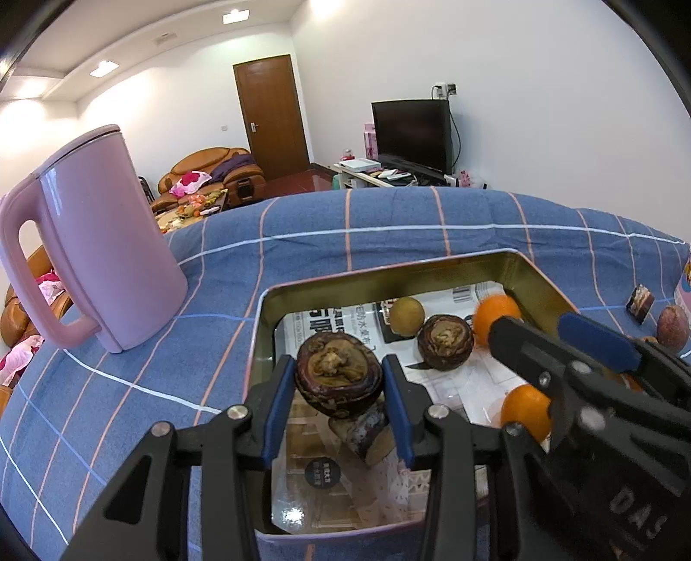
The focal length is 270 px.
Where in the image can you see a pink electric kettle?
[92,246]

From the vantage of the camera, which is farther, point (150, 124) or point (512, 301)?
point (150, 124)

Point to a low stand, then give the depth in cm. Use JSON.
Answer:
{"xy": [372, 171], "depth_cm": 173.6}

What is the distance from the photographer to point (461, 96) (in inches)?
40.67

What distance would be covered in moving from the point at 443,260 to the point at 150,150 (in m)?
4.299

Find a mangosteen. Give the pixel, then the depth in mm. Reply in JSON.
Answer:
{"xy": [338, 376], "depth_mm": 104}

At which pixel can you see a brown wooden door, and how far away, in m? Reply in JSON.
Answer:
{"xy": [271, 116], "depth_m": 3.232}

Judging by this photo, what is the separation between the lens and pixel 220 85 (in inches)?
103.84

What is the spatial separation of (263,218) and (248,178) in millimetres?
2926

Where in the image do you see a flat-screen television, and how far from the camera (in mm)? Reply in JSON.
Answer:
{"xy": [413, 133], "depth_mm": 1364}

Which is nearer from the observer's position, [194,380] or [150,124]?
[194,380]

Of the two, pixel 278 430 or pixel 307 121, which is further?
pixel 307 121

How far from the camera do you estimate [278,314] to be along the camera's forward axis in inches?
7.37

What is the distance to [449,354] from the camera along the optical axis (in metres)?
0.147

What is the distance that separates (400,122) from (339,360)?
1.781 m

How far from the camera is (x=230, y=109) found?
292.9 centimetres

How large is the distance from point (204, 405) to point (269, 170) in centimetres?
418.0

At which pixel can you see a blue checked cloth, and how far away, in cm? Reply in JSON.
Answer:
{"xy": [388, 225], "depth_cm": 23.3}

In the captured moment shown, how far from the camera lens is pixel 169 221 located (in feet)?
5.122

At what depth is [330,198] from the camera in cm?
25.8

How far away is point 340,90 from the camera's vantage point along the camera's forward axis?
2.196 metres

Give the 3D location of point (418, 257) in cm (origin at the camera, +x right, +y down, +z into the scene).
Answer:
(7.1, -3.4, 22.4)

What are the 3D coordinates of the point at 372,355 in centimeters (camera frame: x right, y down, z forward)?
(1.6, 2.7, 11.5)
